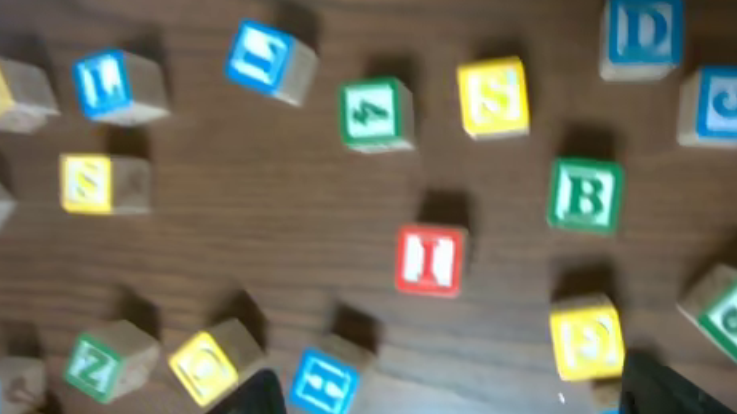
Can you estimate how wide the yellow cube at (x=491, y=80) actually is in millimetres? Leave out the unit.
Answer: 31
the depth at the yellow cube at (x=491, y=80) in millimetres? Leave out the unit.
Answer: 238
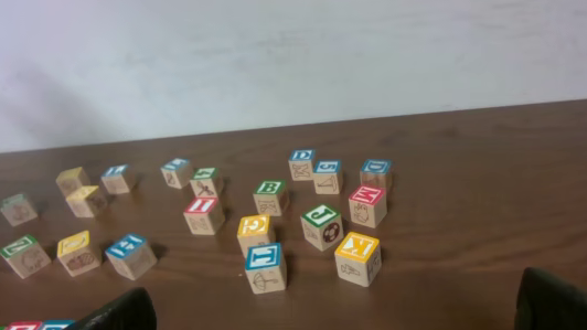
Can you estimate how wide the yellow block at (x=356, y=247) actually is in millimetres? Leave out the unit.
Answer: 28
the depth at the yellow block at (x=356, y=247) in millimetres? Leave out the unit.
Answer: 306
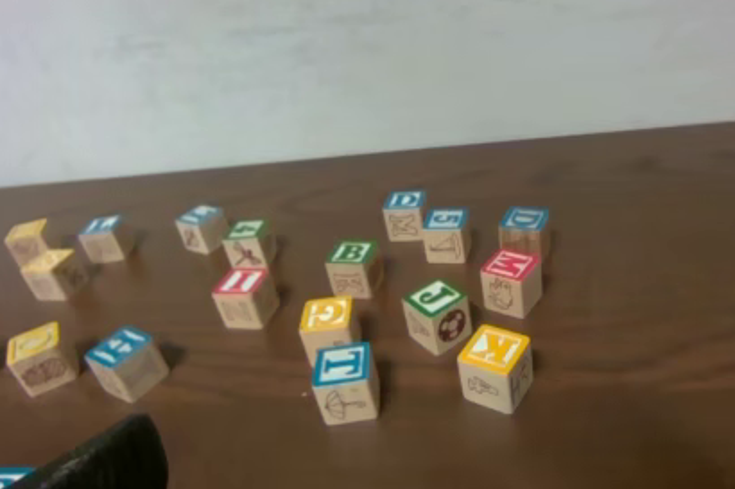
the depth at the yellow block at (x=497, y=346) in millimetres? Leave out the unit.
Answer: 308
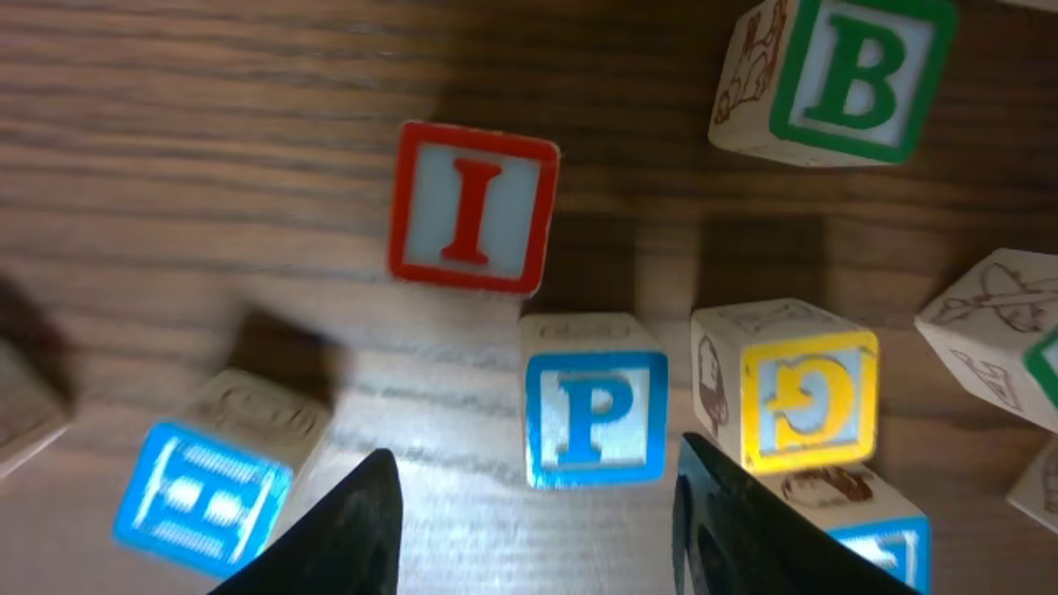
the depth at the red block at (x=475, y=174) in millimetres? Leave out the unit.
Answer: 100
